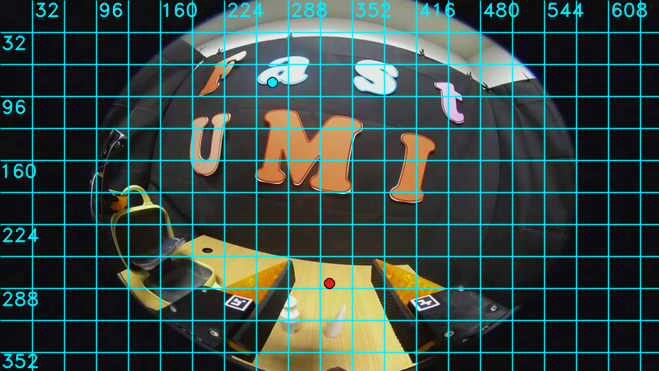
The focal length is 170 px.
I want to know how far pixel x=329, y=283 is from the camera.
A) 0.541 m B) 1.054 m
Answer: A
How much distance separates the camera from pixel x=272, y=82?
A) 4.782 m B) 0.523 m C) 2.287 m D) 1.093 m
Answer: B
